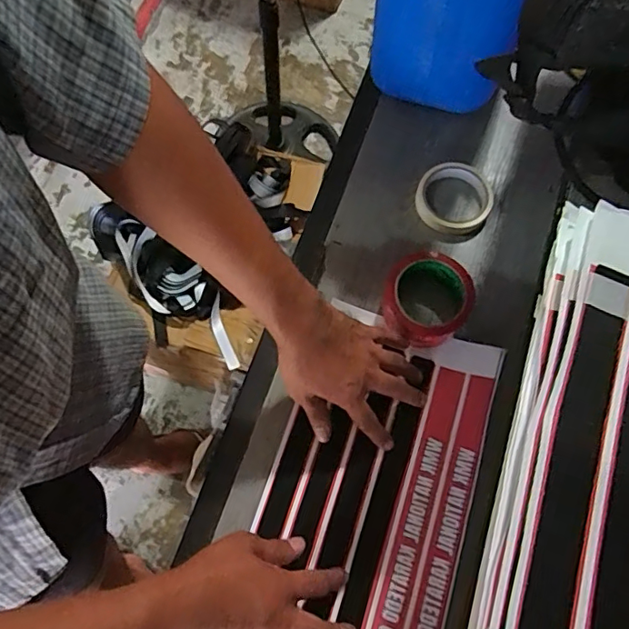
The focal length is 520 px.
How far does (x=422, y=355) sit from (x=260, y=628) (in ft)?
1.06

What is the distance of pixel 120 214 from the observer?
3.510ft

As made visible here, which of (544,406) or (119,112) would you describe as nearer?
(544,406)

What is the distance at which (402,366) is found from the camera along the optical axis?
54.8cm

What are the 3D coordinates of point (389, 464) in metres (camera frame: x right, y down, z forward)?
(0.090, 0.180, 0.621)

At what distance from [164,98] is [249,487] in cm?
39.0

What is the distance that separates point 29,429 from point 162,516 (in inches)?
41.62

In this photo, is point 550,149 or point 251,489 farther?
point 550,149

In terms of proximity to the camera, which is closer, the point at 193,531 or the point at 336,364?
the point at 336,364

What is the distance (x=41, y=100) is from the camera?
11.24 inches

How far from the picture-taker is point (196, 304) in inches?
40.25

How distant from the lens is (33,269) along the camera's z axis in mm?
312

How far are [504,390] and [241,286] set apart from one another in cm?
31.9

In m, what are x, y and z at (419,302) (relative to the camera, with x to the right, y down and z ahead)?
(0.127, -0.015, 0.624)

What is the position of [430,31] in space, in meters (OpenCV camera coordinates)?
(0.144, -0.351, 0.641)

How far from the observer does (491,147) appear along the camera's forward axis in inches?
26.86

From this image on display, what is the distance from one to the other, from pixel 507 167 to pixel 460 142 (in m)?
0.07

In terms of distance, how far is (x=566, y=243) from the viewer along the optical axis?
0.30 m

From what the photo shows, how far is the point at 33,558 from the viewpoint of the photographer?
20.67 inches

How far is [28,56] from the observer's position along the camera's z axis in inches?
10.61

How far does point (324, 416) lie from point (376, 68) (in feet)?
1.69

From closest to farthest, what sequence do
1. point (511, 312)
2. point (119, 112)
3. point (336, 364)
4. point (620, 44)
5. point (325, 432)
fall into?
point (620, 44), point (119, 112), point (336, 364), point (325, 432), point (511, 312)

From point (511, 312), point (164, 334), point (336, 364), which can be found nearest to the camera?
point (336, 364)
